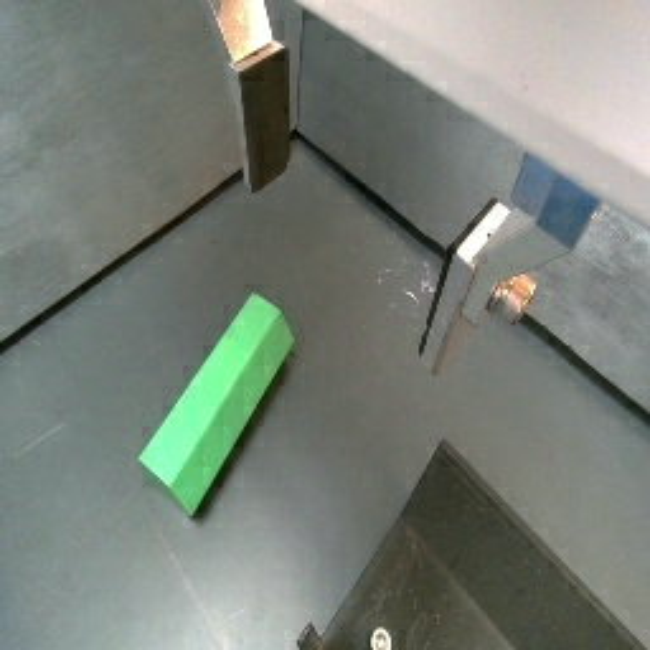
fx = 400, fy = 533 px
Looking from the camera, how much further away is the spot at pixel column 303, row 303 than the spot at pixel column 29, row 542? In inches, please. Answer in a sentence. Along the optical axis, the spot at pixel column 303, row 303 is offset behind the spot at pixel column 29, row 542 by 3.1 in.
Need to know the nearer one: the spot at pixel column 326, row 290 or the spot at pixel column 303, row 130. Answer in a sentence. From the camera's viewpoint, the closer of the spot at pixel column 326, row 290 and the spot at pixel column 303, row 130 is the spot at pixel column 326, row 290.
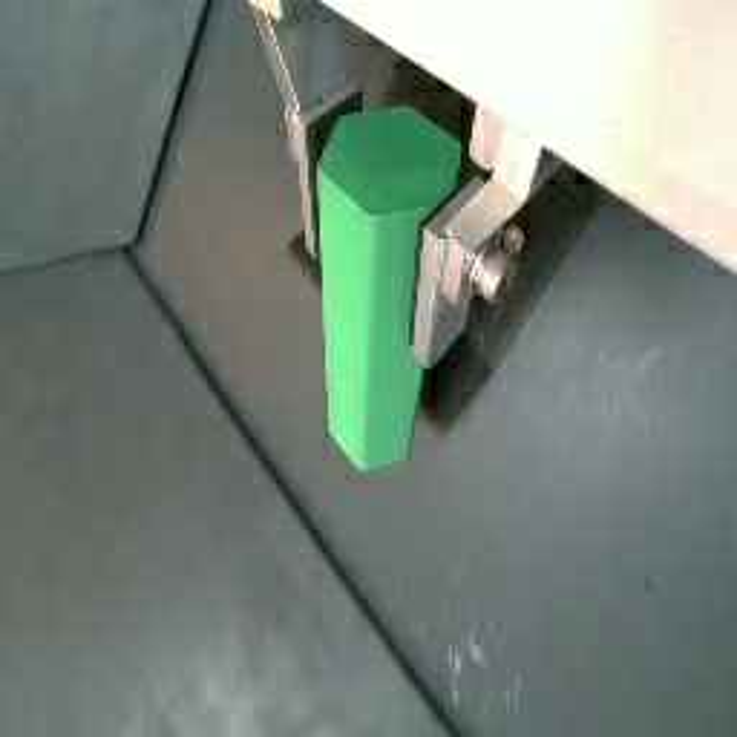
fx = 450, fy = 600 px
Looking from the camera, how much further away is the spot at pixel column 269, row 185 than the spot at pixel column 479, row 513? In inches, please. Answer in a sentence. Along the optical axis, the spot at pixel column 269, row 185 is offset behind the spot at pixel column 479, row 513 by 2.1 in.
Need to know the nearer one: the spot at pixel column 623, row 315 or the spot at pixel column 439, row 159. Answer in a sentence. From the camera's viewpoint, the closer of the spot at pixel column 623, row 315 and the spot at pixel column 439, row 159 is the spot at pixel column 439, row 159.
